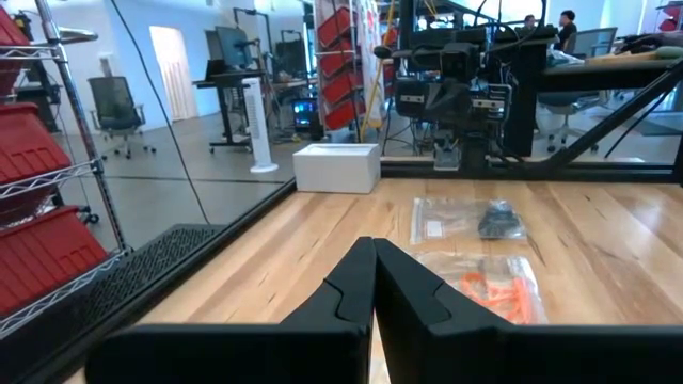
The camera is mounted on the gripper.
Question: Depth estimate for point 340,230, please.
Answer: 48.8 centimeters

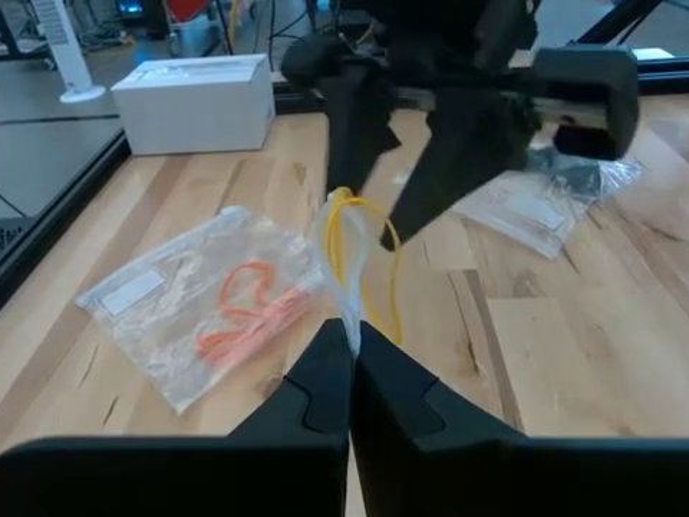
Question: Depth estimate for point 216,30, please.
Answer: 350.3 centimeters

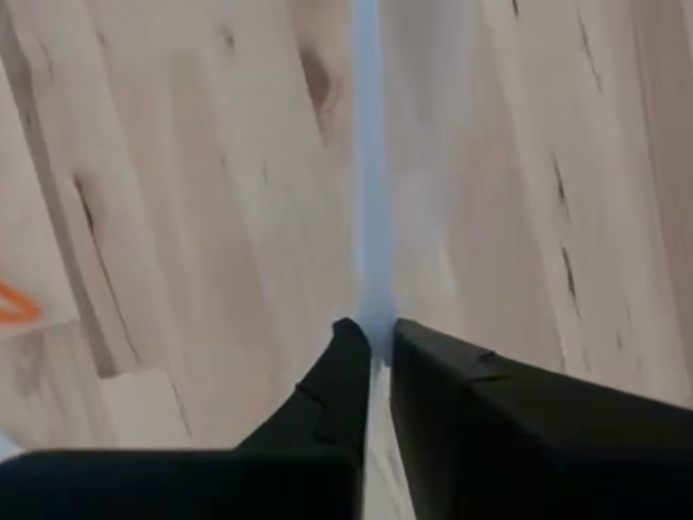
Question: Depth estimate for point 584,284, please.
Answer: 24.7 centimeters

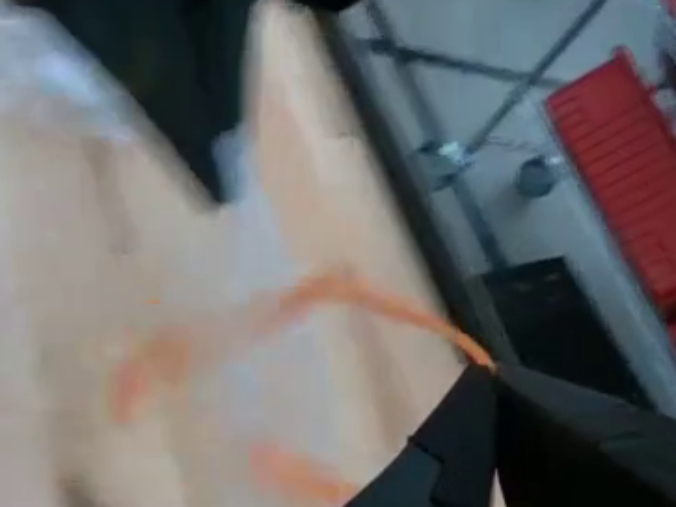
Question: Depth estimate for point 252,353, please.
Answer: 31.9 centimeters

